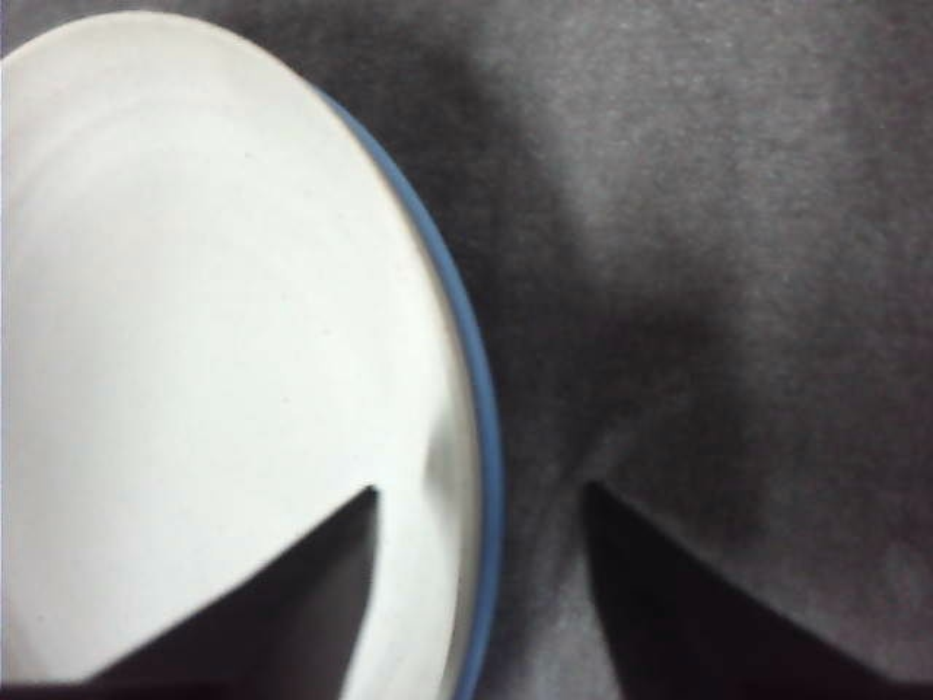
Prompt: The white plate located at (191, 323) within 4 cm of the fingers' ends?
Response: No

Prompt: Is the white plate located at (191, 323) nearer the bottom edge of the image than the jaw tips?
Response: No

